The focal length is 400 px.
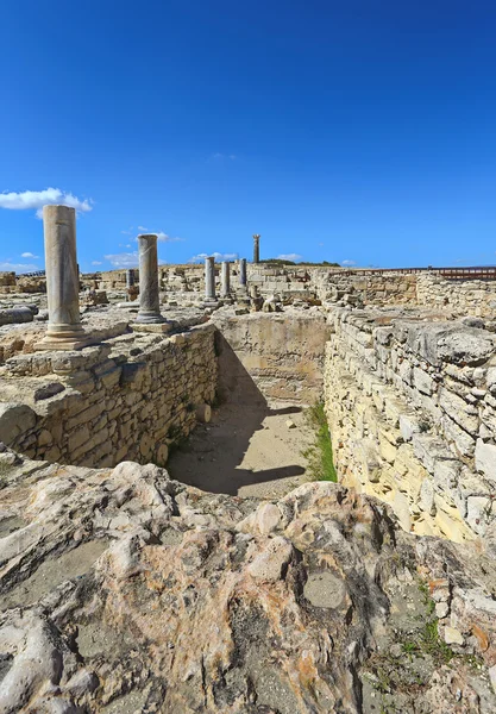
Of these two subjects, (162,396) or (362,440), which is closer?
(362,440)

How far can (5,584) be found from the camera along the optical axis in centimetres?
167

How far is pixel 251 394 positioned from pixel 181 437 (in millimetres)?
2953

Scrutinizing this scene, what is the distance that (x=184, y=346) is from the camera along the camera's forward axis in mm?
8141

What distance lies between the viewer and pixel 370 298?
1652 centimetres

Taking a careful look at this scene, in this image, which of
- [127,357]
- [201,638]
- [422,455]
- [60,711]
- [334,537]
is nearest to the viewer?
[60,711]

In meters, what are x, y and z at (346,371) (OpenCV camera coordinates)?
(1.61, 0.24, 6.50)

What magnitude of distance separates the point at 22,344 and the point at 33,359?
57.4 inches

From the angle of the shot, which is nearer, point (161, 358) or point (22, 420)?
point (22, 420)

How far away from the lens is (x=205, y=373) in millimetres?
9250

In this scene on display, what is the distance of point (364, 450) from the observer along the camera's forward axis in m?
4.23

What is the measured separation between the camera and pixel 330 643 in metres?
1.39

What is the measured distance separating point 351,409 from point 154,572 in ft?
14.1

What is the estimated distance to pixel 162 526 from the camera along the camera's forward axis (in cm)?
201

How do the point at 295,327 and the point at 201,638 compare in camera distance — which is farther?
the point at 295,327

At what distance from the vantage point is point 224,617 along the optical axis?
147cm

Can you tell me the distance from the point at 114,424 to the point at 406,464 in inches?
144

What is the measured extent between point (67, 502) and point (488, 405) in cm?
243

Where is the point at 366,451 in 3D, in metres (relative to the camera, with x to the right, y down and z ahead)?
(1.24, 0.98, 4.14)

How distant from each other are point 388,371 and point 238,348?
5.94 m

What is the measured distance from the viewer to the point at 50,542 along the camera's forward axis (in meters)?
1.89

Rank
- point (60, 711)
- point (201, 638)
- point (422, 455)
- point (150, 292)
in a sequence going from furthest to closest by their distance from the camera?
point (150, 292) > point (422, 455) > point (201, 638) > point (60, 711)

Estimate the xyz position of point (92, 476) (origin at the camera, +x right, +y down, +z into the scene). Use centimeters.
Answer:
(-104, 80, 266)
